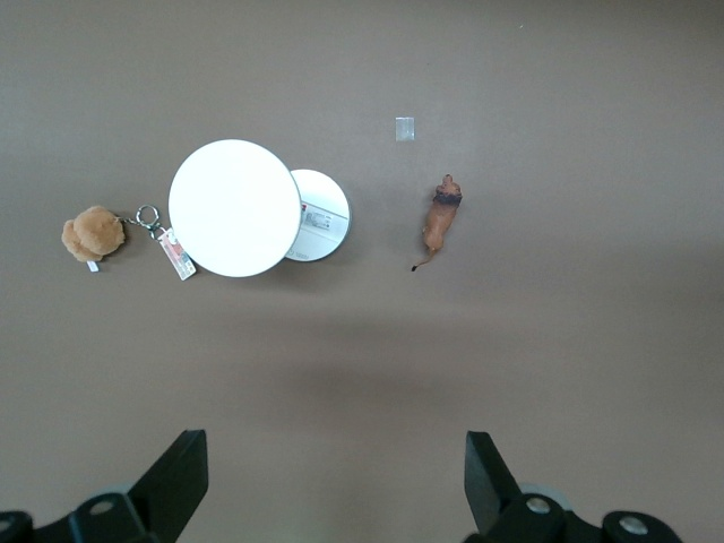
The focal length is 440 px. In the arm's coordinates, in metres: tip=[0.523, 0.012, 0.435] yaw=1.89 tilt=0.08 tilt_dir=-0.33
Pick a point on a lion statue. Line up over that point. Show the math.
Lion statue: at (439, 217)
Going straight down, the gripper lands at: (374, 271)
Gap right in the image: about 0.081 m
Gap up in the image: about 0.073 m
Image right, in the arm's axes = (cos(yaw), sin(yaw)) = (cos(1.89), sin(1.89)) = (-0.314, 0.949)
Image up, in the arm's axes = (-sin(yaw), cos(yaw)) = (-0.949, -0.314)
Move = gap right * image right + gap up * image up = 0.081 * (-0.314, 0.949) + 0.073 * (-0.949, -0.314) = (-0.095, 0.054) m
Goal = tip + move = (0.523, 0.012) + (-0.095, 0.054) = (0.428, 0.066) m
Length of the move = sqrt((-0.095)^2 + 0.054^2) = 0.109 m
Lined up already (within 0.02 m)? 0.109 >= 0.02, so no
